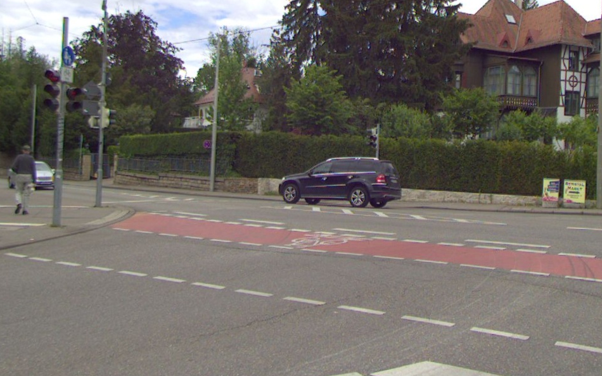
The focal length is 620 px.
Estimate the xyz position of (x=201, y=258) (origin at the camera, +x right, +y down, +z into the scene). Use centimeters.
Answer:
(-143, 97, 910)

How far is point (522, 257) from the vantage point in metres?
8.99

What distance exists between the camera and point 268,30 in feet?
201

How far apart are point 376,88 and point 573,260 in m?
33.5

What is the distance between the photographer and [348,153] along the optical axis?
101 feet

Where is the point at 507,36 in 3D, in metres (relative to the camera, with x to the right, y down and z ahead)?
(18.70, -13.26, 55.56)

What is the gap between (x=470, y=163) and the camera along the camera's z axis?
27.5 m

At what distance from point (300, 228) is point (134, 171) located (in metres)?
31.2

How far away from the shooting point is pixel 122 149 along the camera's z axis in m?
43.3

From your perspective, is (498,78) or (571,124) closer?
(571,124)

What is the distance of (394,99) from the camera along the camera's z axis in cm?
4165

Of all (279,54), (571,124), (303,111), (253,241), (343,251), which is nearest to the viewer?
(343,251)

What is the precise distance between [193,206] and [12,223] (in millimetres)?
5888

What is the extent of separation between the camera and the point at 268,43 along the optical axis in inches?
2337

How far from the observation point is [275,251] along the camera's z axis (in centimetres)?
950

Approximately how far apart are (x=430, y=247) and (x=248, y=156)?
2468 cm

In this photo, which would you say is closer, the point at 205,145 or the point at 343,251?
the point at 343,251

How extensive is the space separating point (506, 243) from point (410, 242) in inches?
65.6

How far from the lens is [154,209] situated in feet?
54.2

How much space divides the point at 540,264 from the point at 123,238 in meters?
6.99

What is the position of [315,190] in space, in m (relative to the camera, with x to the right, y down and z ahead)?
(0.57, 0.09, 24.67)

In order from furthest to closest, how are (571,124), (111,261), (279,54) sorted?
(279,54) → (571,124) → (111,261)

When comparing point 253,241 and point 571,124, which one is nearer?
point 253,241
